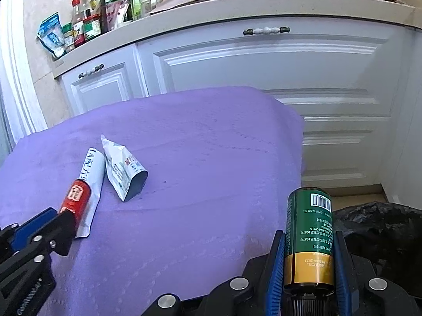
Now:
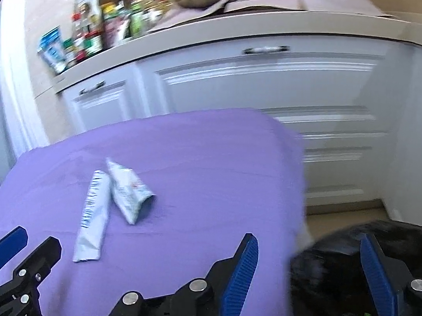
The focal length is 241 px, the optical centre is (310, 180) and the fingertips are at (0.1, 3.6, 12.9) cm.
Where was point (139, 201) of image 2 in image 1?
[131, 178]
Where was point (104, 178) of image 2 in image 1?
[98, 156]
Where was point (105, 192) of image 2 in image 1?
[98, 170]
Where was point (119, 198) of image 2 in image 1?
[112, 175]
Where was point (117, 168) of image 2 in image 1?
[111, 145]
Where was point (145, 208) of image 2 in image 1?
[138, 185]
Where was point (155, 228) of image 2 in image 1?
[146, 204]
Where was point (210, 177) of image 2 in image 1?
[204, 152]
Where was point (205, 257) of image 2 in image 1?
[195, 233]
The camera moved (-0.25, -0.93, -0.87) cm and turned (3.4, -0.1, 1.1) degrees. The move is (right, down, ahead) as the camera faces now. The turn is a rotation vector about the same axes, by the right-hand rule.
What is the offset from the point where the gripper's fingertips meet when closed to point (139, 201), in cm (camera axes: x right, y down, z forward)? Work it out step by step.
Same point in image 1: (131, 178)
Lens distortion: too large to triangulate
Estimated depth ≈ 19.0 cm
Right of the camera ≈ -16.6 cm
Down from the camera ≈ 2.1 cm
From the fingertips = (right, down, depth) - fingertips = (-16.6, 2.1, 19.0) - (0.1, 3.6, 12.9) = (-16.7, -1.5, 6.1) cm
Between the fingers? no
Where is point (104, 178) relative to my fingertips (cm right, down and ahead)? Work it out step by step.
Same point in image 1: (98, 156)
Lens distortion: too large to triangulate
Estimated depth ≈ 19.7 cm
Right of the camera ≈ -23.2 cm
Down from the camera ≈ -0.1 cm
From the fingertips = (right, down, depth) - fingertips = (-23.2, -0.1, 19.7) - (0.1, 3.6, 12.9) = (-23.3, -3.7, 6.8) cm
Between the fingers? no
